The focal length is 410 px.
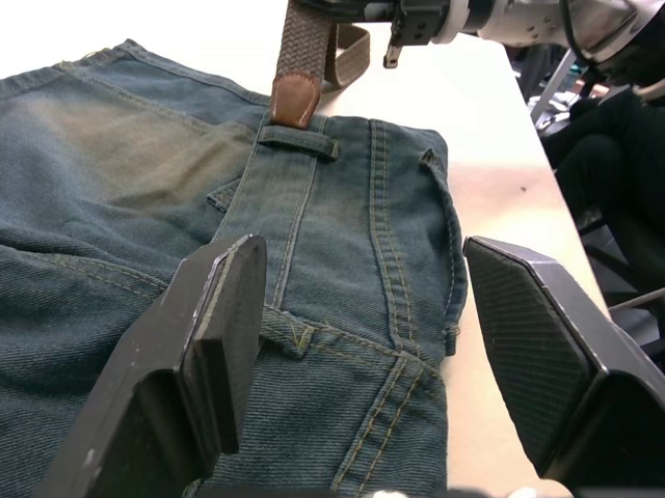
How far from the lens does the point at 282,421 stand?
0.15 meters

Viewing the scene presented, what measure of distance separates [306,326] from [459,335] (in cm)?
9.1

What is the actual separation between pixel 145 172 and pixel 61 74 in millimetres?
145

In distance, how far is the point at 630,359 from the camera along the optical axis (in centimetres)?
5.6

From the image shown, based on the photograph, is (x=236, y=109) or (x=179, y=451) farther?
(x=236, y=109)

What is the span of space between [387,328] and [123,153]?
0.20 meters

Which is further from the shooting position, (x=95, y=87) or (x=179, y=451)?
(x=95, y=87)

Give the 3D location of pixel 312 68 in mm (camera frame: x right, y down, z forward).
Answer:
(-12, -127, 288)

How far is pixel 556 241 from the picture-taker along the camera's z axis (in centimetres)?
30.0

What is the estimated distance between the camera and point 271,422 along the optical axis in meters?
0.15

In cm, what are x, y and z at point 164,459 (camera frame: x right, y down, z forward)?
(-2.4, 3.1, 5.8)

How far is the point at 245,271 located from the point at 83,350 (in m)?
0.10

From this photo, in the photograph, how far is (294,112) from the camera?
28.8 cm

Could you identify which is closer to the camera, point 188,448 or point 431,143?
point 188,448

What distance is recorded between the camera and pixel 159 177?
251 mm

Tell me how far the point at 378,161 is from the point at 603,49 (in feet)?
0.58

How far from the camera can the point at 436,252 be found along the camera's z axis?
237 millimetres

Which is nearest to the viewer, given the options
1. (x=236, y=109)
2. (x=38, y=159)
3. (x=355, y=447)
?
(x=355, y=447)

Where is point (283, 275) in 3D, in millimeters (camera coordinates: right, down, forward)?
(-22, 13, 196)

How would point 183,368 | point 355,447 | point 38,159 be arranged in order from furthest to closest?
point 38,159 → point 355,447 → point 183,368

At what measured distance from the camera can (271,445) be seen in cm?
14.3

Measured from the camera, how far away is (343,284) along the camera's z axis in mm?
200

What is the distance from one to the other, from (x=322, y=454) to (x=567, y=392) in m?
0.11
